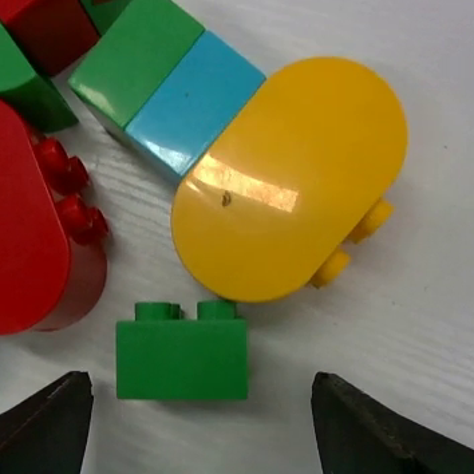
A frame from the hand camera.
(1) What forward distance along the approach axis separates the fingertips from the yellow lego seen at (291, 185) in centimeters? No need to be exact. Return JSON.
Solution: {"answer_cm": 2}
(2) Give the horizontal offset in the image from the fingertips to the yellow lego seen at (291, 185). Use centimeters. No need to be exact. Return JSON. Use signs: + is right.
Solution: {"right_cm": 2}
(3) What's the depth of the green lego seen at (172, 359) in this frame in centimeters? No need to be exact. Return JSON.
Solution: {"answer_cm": 13}
